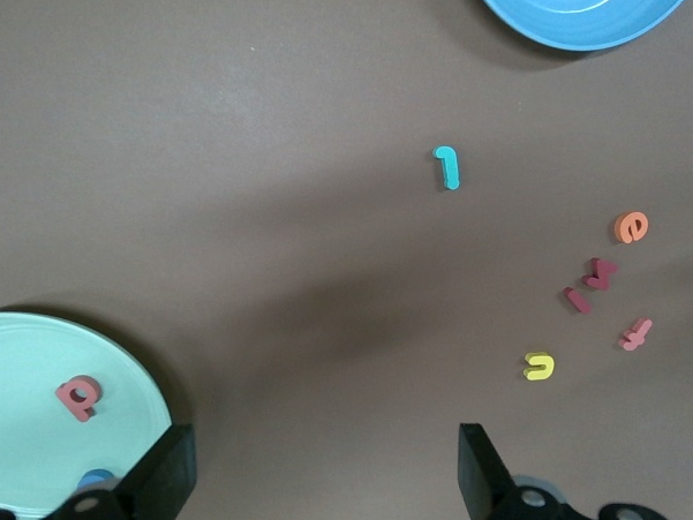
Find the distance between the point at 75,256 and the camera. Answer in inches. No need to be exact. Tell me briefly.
The point at 75,256 is at a depth of 12 in.

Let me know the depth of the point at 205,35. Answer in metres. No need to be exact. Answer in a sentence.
Seen from the camera, the point at 205,35 lies at a depth of 0.29 m.

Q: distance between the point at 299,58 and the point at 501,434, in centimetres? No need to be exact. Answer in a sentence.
The direct distance between the point at 299,58 and the point at 501,434 works out to 36 cm.

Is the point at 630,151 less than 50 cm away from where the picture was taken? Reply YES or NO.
YES

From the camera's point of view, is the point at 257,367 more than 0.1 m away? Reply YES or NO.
YES

